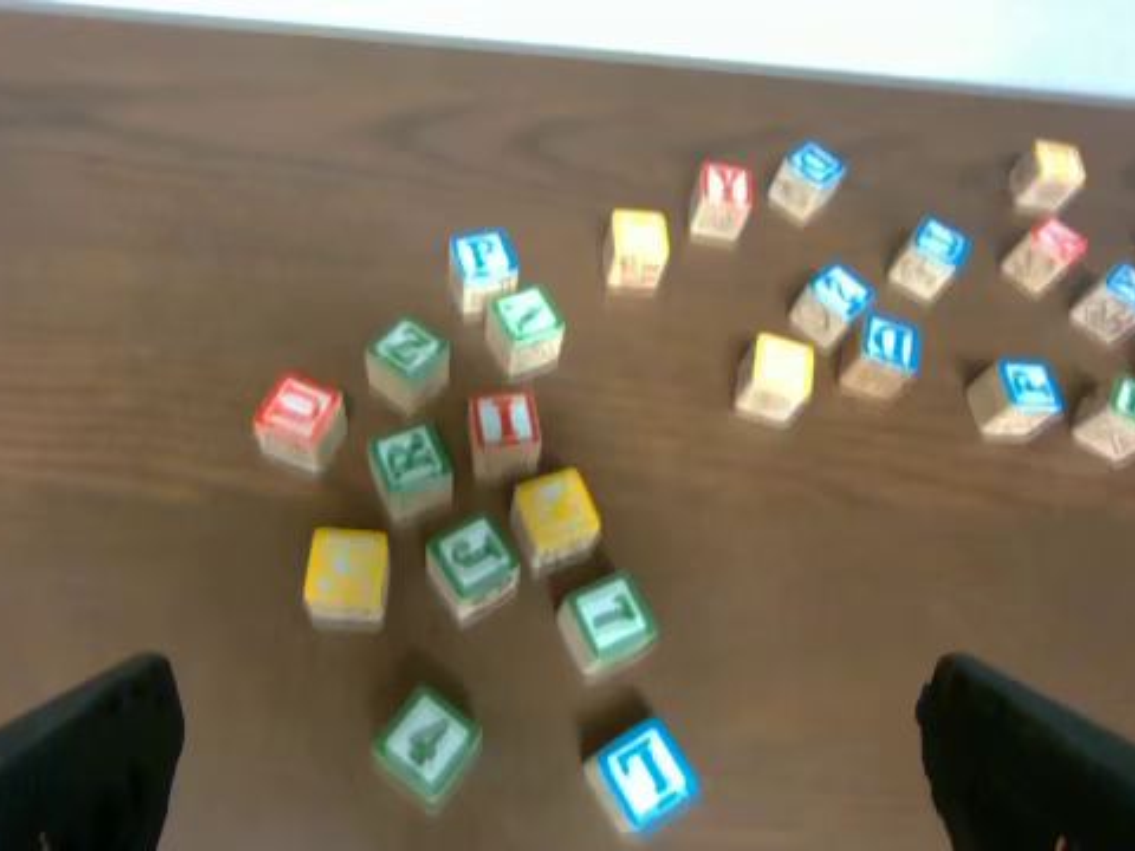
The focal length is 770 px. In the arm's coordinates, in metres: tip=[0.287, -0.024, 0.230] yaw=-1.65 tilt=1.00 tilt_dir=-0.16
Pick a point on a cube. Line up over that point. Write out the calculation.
Cube: pixel (299, 417)
Where the gripper would land: (455, 824)
Gap right in the image ≈ -0.083 m
Gap up in the image ≈ 0.159 m
Image right, in the arm's axes = (cos(yaw), sin(yaw)) = (cos(-1.65), sin(-1.65)) = (-0.079, -0.997)
Image up, in the arm's axes = (-sin(yaw), cos(yaw)) = (0.997, -0.079)
Move = gap right · image right + gap up · image up = -0.083 · (-0.079, -0.997) + 0.159 · (0.997, -0.079) = (0.165, 0.070) m
Target = tip + move = (0.287, -0.024) + (0.165, 0.070) = (0.452, 0.046) m
Distance to move = √(0.165² + 0.070²) = 0.179 m
Lined up before the move (within 0.02 m)? 0.179 ≥ 0.02, so no
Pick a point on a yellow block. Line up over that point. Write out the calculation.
Yellow block: pixel (346, 556)
Where the gripper would land: (455, 824)
Gap right in the image ≈ -0.053 m
Gap up in the image ≈ 0.095 m
Image right, in the arm's axes = (cos(yaw), sin(yaw)) = (cos(-1.65), sin(-1.65)) = (-0.079, -0.997)
Image up, in the arm's axes = (-sin(yaw), cos(yaw)) = (0.997, -0.079)
Move = gap right · image right + gap up · image up = -0.053 · (-0.079, -0.997) + 0.095 · (0.997, -0.079) = (0.099, 0.045) m
Target = tip + move = (0.287, -0.024) + (0.099, 0.045) = (0.386, 0.021) m
Distance to move = √(0.099² + 0.045²) = 0.109 m
Lined up before the move (within 0.02 m)? 0.109 ≥ 0.02, so no
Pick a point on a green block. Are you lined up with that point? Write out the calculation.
Green block: pixel (410, 459)
Where the gripper would land: (455, 824)
Gap right in the image ≈ -0.031 m
Gap up in the image ≈ 0.141 m
Image right, in the arm's axes = (cos(yaw), sin(yaw)) = (cos(-1.65), sin(-1.65)) = (-0.079, -0.997)
Image up, in the arm's axes = (-sin(yaw), cos(yaw)) = (0.997, -0.079)
Move = gap right · image right + gap up · image up = -0.031 · (-0.079, -0.997) + 0.141 · (0.997, -0.079) = (0.143, 0.020) m
Target = tip + move = (0.287, -0.024) + (0.143, 0.020) = (0.430, -0.004) m
Distance to move = √(0.143² + 0.020²) = 0.144 m
Lined up (within 0.02 m)? 0.144 ≥ 0.02, so no
